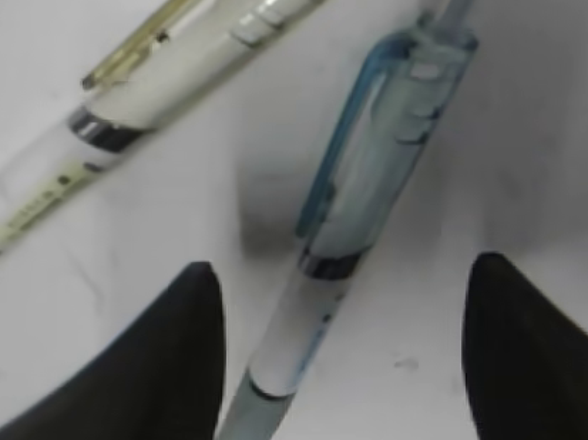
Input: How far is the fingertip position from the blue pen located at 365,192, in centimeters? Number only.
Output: 2.1
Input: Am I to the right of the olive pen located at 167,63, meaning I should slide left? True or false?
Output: True
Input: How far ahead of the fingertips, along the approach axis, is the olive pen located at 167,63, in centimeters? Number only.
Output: 0.9
